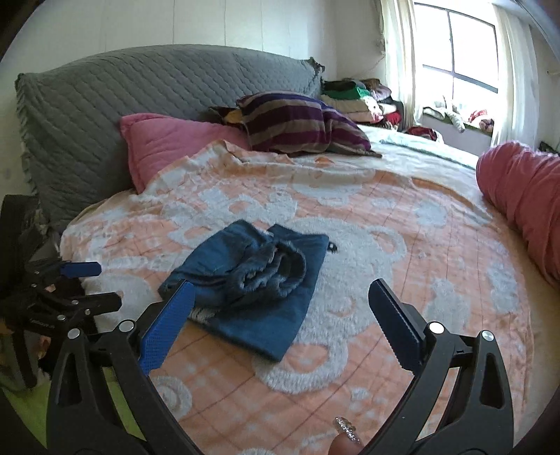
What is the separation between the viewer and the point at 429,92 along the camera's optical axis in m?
1.831

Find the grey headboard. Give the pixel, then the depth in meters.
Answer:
[140,91], 0.583 meters

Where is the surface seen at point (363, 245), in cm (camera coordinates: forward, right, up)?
(37.7, 15.6, -4.1)

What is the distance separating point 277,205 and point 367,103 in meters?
1.621

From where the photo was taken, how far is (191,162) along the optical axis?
61.5 centimetres

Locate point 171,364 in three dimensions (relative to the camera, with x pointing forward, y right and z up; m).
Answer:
(0.190, -0.127, -0.165)

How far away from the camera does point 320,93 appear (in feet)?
5.410

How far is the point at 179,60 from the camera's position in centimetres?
66.6

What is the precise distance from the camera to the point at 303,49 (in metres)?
1.615

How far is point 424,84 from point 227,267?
2.916m

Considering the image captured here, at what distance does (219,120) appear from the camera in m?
0.900

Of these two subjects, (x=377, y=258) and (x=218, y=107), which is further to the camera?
(x=218, y=107)

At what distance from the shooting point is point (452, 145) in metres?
1.825

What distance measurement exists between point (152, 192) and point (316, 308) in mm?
541

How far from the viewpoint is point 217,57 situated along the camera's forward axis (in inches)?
32.11

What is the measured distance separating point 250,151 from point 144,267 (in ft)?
1.720

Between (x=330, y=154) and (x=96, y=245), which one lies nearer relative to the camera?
(x=96, y=245)

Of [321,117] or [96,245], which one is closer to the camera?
[96,245]
